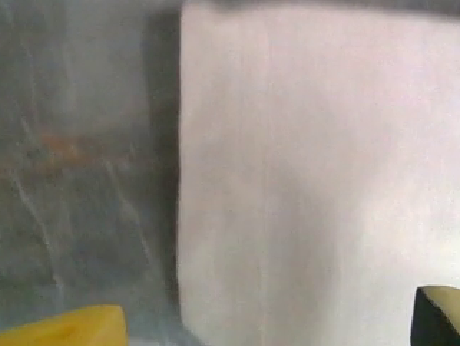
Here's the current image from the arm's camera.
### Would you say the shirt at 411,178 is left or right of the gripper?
right

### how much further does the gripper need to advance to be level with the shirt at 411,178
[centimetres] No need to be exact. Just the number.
5

